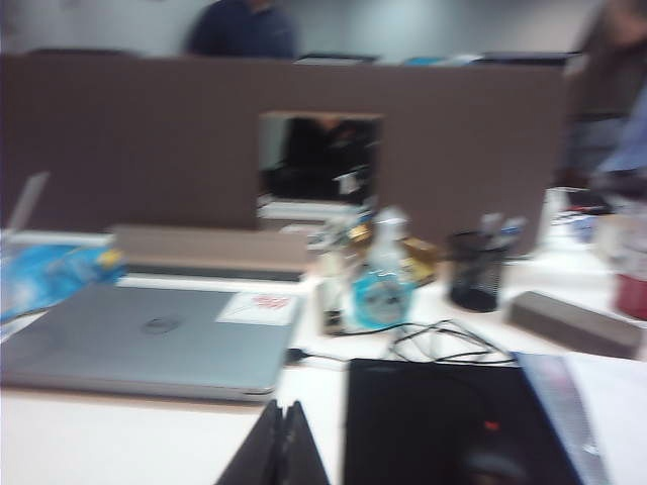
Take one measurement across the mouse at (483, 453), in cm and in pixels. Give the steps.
Actual size ≈ 4.9 cm
Edge pixels: (458, 453), (521, 453)
Size in the image = 521 - 458 = 63 px
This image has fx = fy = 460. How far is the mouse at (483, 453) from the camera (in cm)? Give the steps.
Depth = focal length × actual size / size in the image = 460 × 4.9 / 63 = 35.8 cm
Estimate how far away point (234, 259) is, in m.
0.84
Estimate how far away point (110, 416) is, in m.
0.44
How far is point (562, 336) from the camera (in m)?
0.59
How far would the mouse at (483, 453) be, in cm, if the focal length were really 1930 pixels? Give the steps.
Depth = focal length × actual size / size in the image = 1930 × 4.9 / 63 = 150.1 cm
